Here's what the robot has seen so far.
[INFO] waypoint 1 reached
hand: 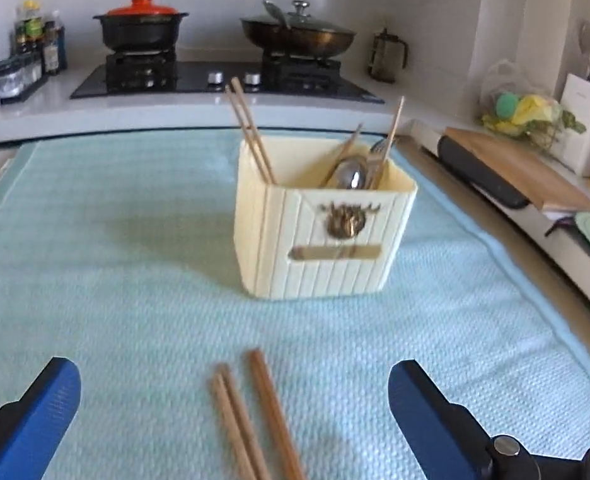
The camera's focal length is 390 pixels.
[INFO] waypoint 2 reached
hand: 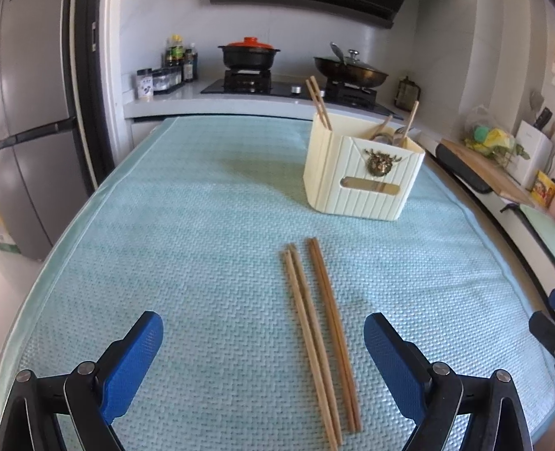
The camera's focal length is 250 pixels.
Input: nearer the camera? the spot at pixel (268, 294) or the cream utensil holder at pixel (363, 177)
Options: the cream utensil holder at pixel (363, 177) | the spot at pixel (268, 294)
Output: the spot at pixel (268, 294)
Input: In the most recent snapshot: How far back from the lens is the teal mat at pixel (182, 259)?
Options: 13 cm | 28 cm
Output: 28 cm
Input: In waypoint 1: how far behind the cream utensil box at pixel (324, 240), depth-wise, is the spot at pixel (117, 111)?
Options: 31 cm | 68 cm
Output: 31 cm
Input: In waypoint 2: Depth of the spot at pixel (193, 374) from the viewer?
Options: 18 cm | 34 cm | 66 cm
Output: 18 cm
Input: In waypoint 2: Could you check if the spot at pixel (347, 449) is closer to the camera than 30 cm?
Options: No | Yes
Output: Yes
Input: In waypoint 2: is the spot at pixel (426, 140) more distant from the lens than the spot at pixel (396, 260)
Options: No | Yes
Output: Yes
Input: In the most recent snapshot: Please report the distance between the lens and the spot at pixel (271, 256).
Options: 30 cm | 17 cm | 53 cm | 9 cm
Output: 30 cm
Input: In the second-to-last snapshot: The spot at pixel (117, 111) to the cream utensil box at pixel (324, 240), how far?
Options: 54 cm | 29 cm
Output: 54 cm
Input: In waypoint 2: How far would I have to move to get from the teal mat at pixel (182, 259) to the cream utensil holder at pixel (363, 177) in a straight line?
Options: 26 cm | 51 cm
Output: 26 cm
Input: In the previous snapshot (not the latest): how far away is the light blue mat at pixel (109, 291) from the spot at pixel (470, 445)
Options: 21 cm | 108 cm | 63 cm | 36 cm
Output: 36 cm
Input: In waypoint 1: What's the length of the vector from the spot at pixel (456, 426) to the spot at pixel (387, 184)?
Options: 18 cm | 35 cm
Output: 35 cm
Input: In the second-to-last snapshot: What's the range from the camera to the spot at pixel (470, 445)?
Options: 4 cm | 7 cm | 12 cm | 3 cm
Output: 7 cm
